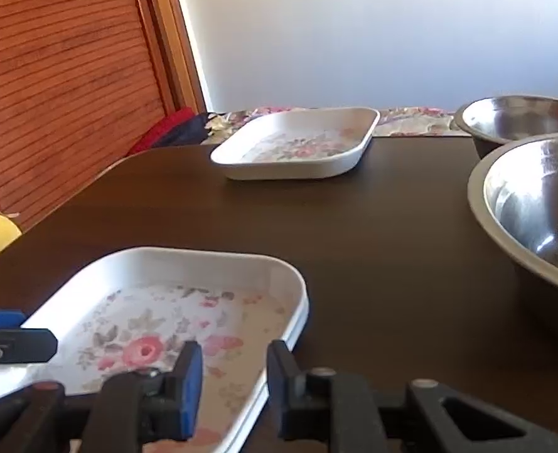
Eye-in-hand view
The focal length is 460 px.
I'm checking: pixel 538,67 further than 300 cm from the camera? Write 1 for yes and 0 for no.
0
Which is farther from the spot the photo was taken from, pixel 496,278 or pixel 392,410?
Pixel 496,278
When you look at this photo, can you tell me which of the two, pixel 475,187 or pixel 152,396, is positioned farther away from the camera that took it?
Pixel 475,187
What's the range from the camera to pixel 417,367? Report lengths in cm.
19.0 cm
